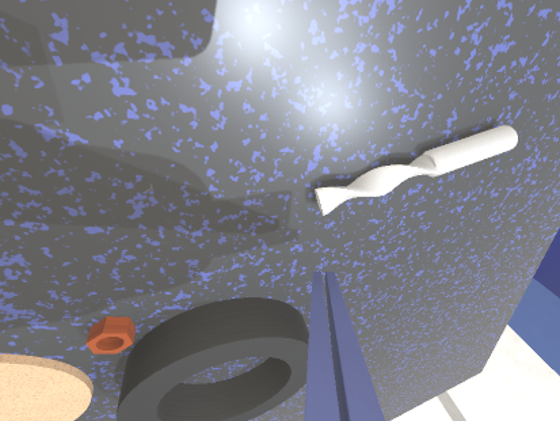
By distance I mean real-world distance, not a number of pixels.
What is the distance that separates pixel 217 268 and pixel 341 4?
11.6 centimetres

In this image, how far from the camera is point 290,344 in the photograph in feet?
0.477

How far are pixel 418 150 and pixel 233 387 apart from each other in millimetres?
200

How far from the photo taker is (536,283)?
1998 millimetres

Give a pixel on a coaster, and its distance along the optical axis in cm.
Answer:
(12, 399), 14.1 cm

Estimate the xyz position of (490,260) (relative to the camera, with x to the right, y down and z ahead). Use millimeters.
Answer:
(178, 42, 209)

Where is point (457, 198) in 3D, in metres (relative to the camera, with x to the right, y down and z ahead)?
(0.107, -0.007, 0.149)

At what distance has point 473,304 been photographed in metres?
0.258

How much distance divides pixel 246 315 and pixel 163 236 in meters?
0.061

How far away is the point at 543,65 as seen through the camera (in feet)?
0.359

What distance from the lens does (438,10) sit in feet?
0.281

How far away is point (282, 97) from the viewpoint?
0.297ft

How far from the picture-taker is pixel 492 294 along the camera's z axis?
256mm

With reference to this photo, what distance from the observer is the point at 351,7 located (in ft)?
0.261

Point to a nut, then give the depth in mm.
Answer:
(111, 329), 126 mm

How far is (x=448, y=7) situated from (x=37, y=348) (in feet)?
0.721
